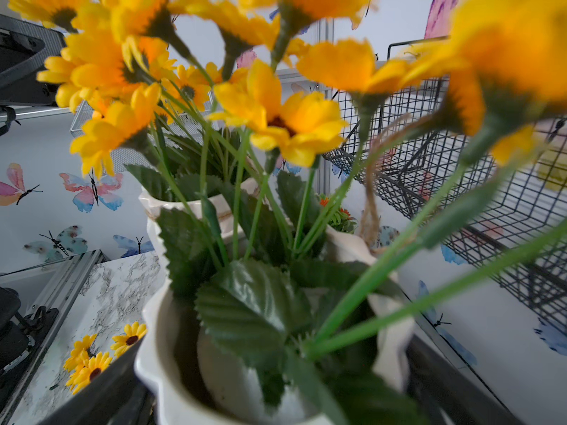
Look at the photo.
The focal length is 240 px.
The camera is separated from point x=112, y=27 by 3.0 in.
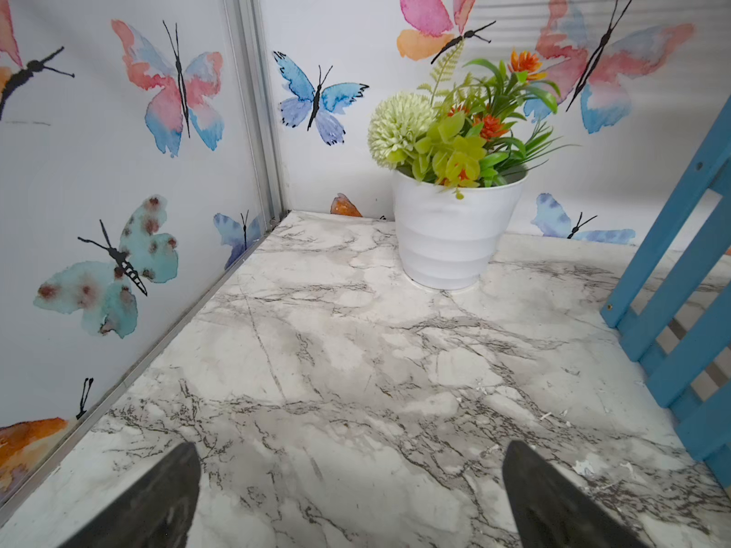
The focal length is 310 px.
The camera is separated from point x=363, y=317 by 12.2 in.
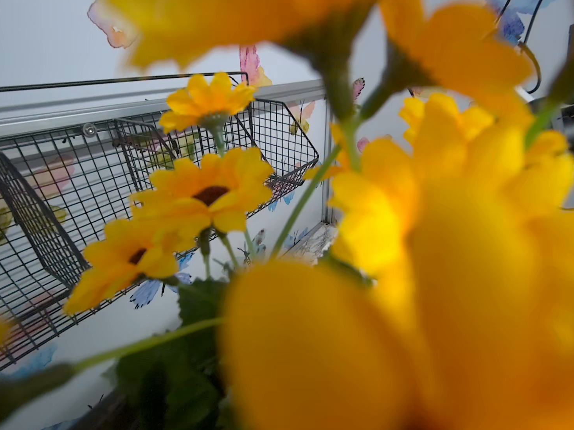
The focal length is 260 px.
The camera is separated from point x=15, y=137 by 10.0 in.
